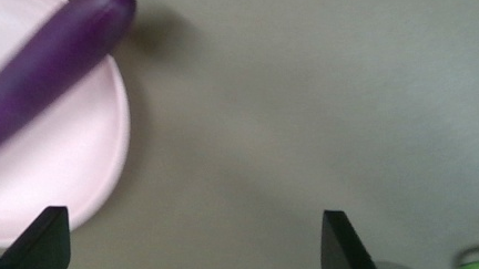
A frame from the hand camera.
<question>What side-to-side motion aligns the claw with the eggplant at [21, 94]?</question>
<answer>107 millimetres to the left</answer>
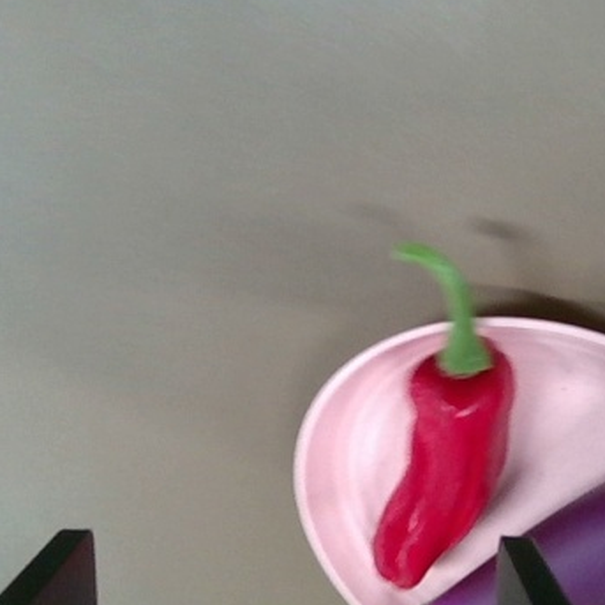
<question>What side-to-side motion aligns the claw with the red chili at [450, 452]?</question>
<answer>49 millimetres to the right</answer>
